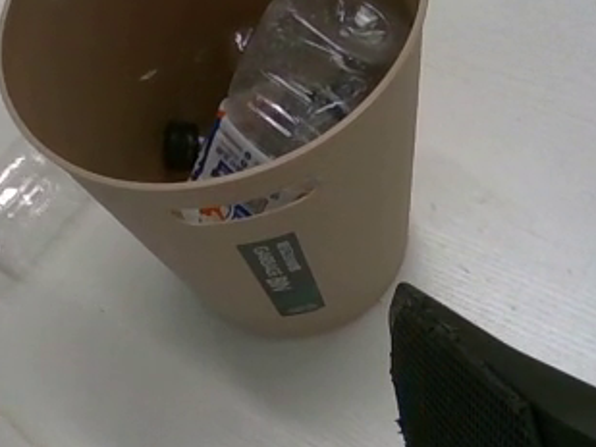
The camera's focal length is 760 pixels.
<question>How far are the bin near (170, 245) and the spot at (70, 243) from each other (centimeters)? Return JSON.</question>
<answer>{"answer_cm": 23.8}</answer>
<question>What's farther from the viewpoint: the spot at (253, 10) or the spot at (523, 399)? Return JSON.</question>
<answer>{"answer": "spot at (253, 10)"}</answer>
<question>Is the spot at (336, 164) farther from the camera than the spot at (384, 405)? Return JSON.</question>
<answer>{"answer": false}</answer>
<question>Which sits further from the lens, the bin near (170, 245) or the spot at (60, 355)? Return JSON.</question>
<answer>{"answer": "spot at (60, 355)"}</answer>
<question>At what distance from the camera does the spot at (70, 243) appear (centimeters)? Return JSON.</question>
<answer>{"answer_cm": 56.3}</answer>
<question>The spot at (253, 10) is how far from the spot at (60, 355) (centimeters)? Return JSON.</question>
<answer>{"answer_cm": 27.5}</answer>
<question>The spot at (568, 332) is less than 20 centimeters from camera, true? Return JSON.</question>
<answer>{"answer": false}</answer>
